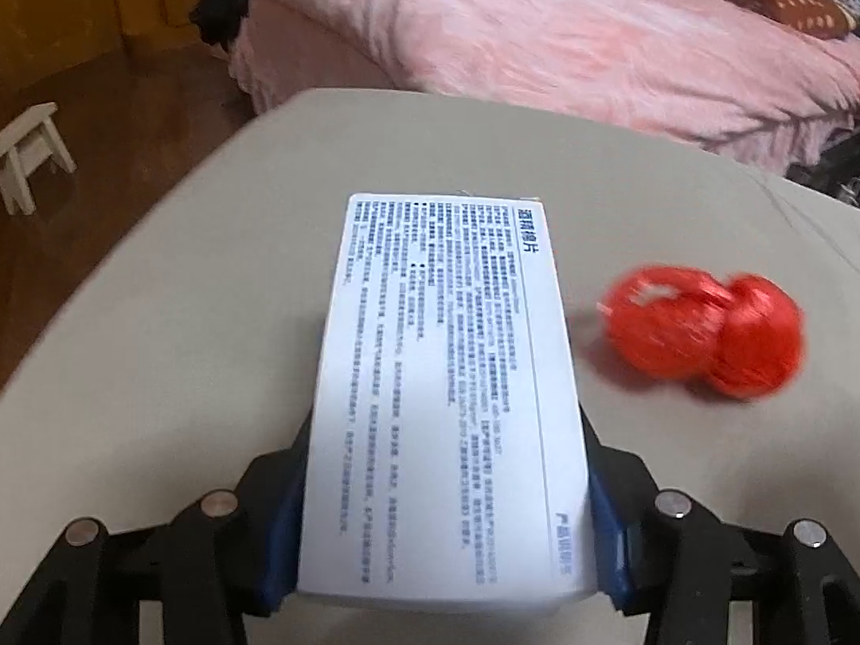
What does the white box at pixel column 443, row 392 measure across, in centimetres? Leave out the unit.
5.3

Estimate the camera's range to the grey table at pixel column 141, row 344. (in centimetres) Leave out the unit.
19.4

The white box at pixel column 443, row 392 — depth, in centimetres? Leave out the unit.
9.6

